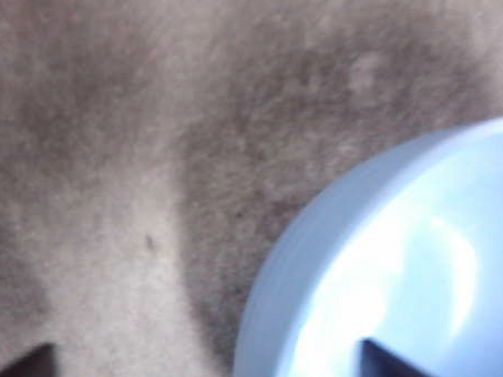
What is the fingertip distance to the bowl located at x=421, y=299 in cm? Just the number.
8.2
